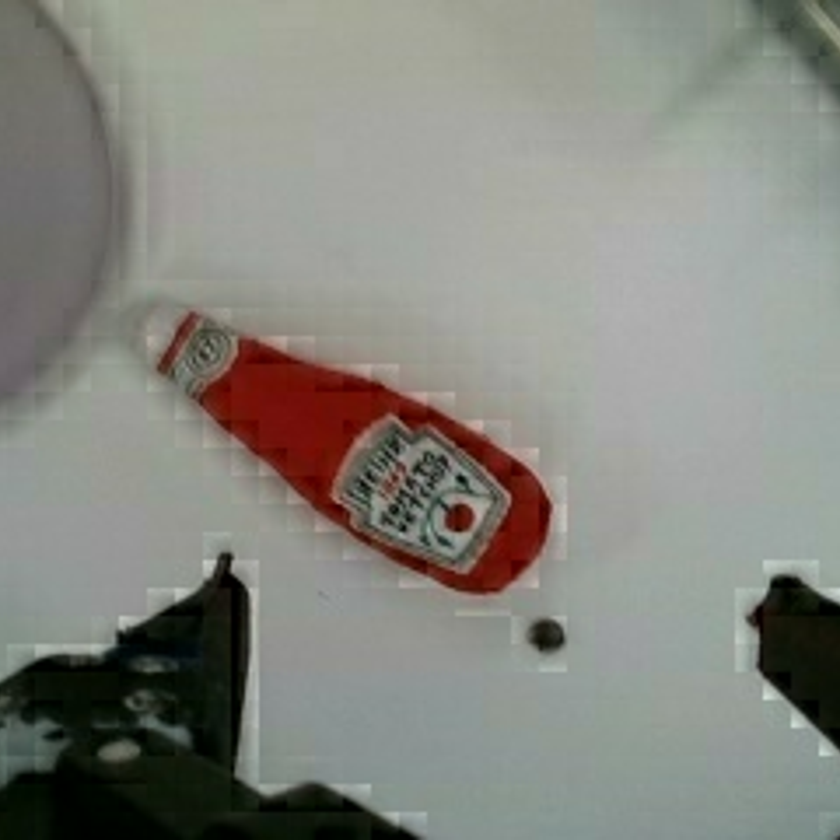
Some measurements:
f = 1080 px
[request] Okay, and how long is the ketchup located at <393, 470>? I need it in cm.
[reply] Around 21.0 cm, longest side.
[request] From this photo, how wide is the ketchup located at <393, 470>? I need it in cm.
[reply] Maybe 6.1 cm.
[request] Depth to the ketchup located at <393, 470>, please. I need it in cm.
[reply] Roughly 48.3 cm.
